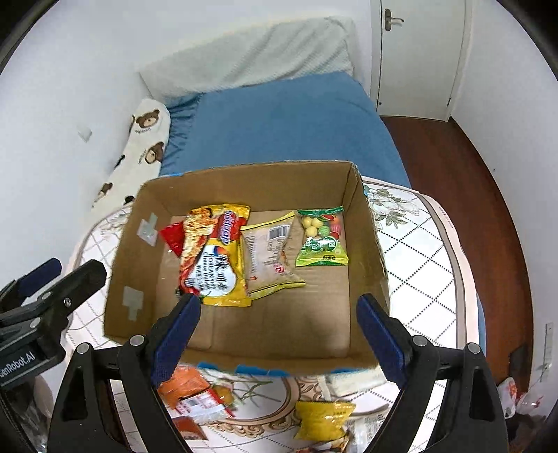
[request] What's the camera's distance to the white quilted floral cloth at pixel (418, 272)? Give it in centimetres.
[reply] 27.4 cm
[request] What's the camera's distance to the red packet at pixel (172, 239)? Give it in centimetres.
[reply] 32.3 cm
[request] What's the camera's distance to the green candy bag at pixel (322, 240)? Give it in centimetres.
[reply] 29.0 cm
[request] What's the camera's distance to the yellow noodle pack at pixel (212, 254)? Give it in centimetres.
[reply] 29.3 cm
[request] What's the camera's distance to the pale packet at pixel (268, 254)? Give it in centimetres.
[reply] 27.0 cm
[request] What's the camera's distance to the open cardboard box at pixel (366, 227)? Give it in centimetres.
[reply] 23.3 cm
